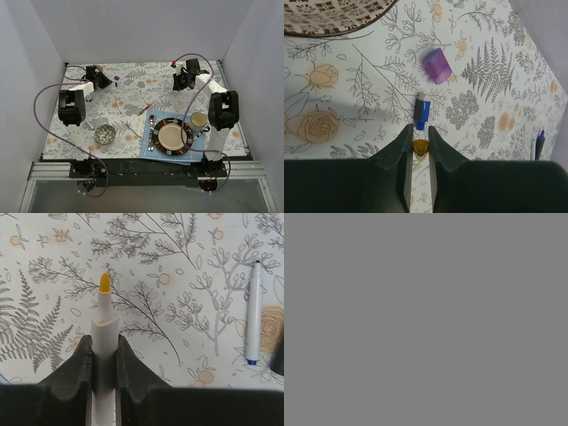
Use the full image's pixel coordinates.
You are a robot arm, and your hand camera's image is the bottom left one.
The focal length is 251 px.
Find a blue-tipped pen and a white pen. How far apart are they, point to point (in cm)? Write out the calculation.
Blue-tipped pen: pixel (251, 313), depth ≈ 20.3 cm
White pen: pixel (105, 329), depth ≈ 11.1 cm
Difference in the image plane ≈ 11.9 cm
Depth difference = 20.3 - 11.1 = 9.2 cm
Total distance = √(difference in the image plane² + depth difference²) = √(11.9² + 9.2²) = 15.0 cm
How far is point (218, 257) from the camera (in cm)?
20.2
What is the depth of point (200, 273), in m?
0.206
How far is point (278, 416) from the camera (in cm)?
3.2
